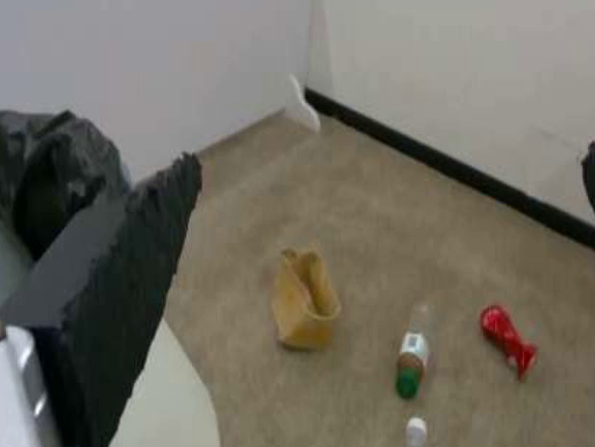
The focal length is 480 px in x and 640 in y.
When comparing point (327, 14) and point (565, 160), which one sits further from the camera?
point (327, 14)

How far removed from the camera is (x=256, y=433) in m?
0.773

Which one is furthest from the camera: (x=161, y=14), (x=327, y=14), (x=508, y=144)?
(x=327, y=14)

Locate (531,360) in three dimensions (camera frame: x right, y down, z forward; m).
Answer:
(0.444, 0.195, 0.867)

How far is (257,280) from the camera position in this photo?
1022mm

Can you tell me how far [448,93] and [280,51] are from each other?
0.535m

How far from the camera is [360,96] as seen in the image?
1551mm

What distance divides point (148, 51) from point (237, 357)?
0.563m

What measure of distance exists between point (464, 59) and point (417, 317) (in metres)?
0.658

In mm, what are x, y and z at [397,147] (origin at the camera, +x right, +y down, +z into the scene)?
(328, -188, 1513)

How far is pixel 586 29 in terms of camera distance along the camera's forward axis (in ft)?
3.643

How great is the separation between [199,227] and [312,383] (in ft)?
1.390

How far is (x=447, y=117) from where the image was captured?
139.1cm

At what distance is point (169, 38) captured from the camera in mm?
1129

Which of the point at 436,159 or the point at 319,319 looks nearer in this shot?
the point at 319,319

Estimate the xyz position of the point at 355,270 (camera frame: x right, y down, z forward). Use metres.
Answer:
(0.134, 0.078, 1.074)

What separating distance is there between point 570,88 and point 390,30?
0.541m

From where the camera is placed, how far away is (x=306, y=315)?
0.860 m

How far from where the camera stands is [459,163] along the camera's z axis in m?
1.400

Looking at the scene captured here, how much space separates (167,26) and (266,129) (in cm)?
45.6

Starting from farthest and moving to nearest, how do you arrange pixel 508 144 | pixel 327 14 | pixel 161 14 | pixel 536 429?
pixel 327 14
pixel 508 144
pixel 161 14
pixel 536 429

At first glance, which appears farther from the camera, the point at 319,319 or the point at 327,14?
the point at 327,14

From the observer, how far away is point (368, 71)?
1.513 m
